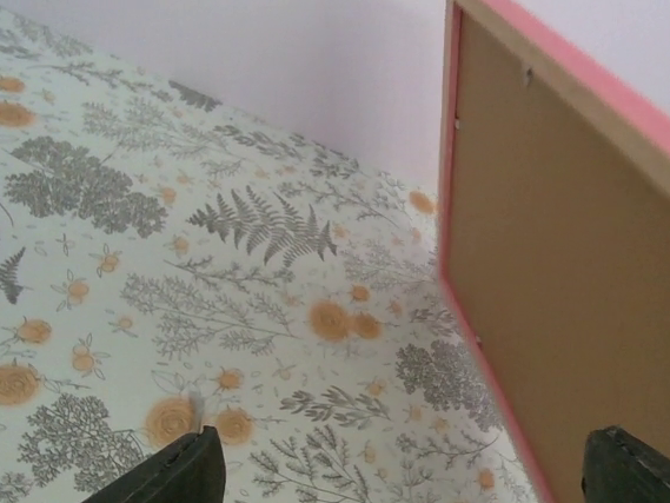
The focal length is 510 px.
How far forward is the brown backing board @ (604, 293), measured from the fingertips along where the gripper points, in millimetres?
That'd be 156 mm.
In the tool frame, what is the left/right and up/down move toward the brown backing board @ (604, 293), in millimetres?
You'd move 102 mm right and 46 mm down.
